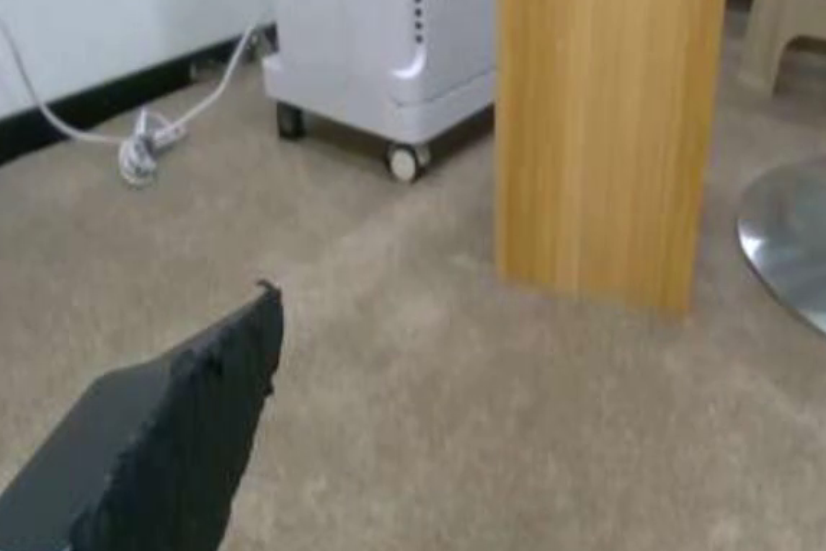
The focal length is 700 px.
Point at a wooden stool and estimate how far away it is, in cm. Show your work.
Location: (613, 43)
Edges: (497, 51), (719, 55)
Span in the image = sqrt((719 - 497)**2 + (55 - 51)**2) = 222 px
Physical span ~ 22.8 cm
Depth = focal length * physical span / span in the image = 700 * 22.8 / 222 = 71.9 cm
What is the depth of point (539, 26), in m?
0.72
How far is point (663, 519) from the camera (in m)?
0.57
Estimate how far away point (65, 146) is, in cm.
112.4
